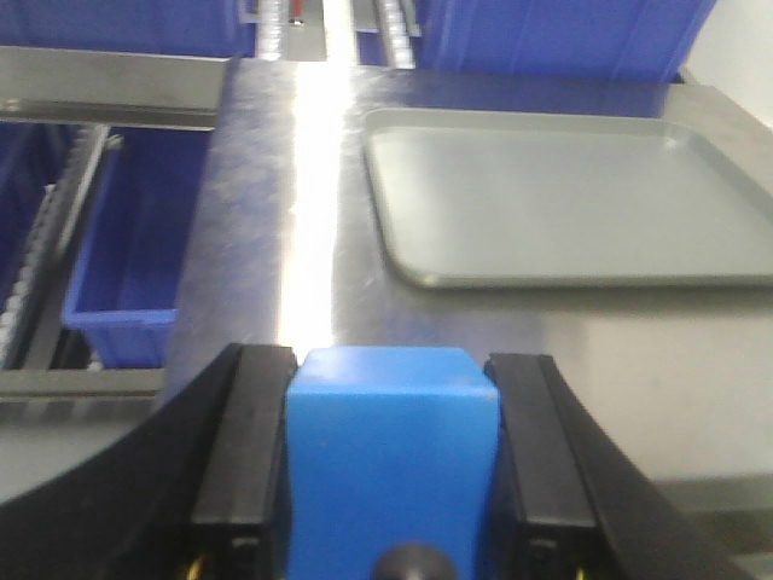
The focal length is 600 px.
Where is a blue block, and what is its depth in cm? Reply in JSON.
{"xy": [393, 485], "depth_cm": 9.7}
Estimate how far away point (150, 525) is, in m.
0.065
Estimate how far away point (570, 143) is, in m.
0.585
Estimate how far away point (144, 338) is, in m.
1.038
